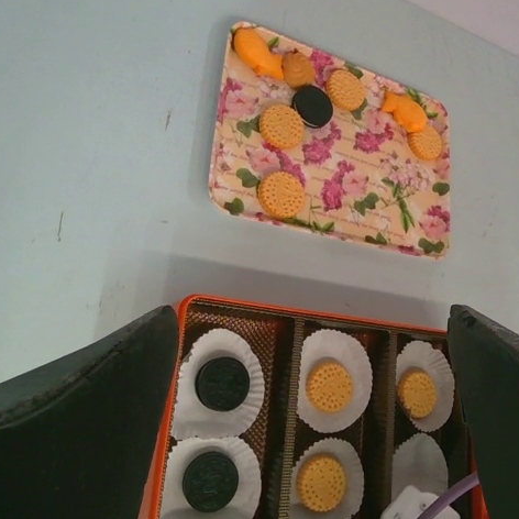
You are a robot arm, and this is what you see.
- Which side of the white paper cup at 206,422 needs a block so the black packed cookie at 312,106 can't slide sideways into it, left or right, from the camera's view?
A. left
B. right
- B
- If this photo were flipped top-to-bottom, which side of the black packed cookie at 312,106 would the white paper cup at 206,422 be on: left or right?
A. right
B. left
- B
